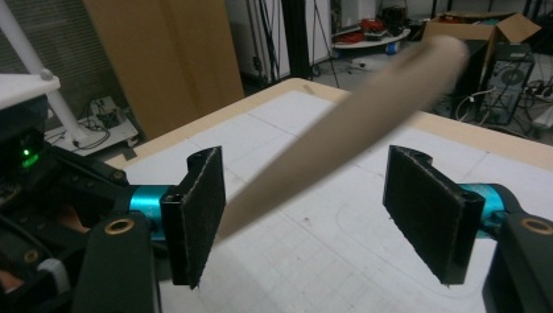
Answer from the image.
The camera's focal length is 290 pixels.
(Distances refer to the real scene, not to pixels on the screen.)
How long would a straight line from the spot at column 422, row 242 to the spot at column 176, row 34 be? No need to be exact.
around 1.87 m

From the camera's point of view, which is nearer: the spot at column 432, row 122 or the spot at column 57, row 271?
the spot at column 57, row 271

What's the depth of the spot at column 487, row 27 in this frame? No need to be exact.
around 1.98 m

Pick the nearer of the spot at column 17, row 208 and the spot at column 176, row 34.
the spot at column 17, row 208

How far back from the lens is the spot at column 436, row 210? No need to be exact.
around 0.07 m

